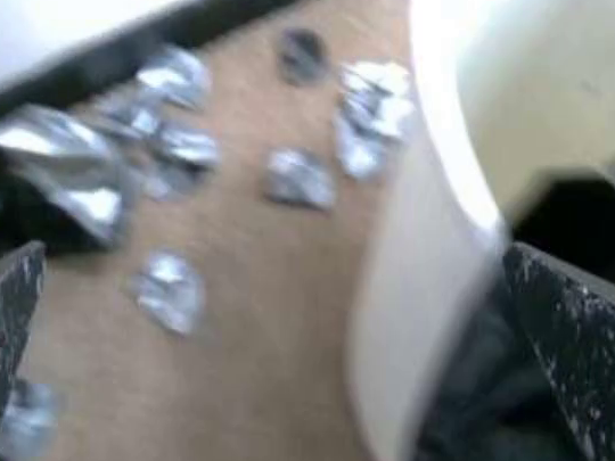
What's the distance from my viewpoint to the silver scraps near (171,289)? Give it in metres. The distance from the camera to the silver scraps near (171,289) is 0.477 m.
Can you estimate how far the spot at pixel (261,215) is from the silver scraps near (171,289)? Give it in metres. As the crow flies, the silver scraps near (171,289) to the spot at pixel (261,215) is 0.100 m.
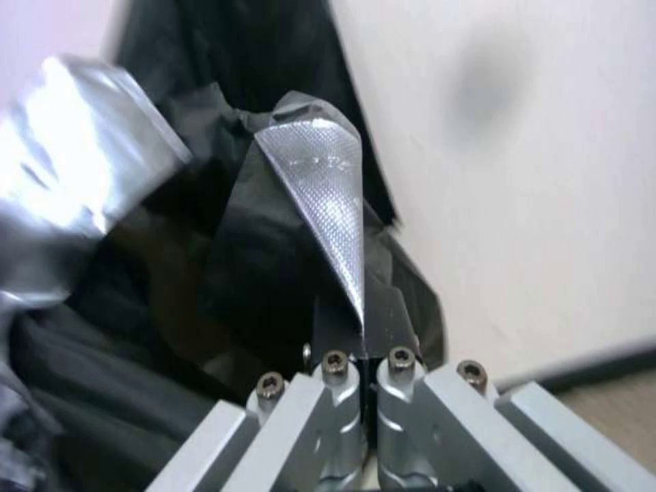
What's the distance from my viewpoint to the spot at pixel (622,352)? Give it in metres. The distance from the camera to the spot at pixel (622,352) is 0.558 m.
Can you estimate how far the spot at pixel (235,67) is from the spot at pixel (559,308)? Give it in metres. As the crow flies, the spot at pixel (559,308) to the spot at pixel (235,67) is 0.553 m.
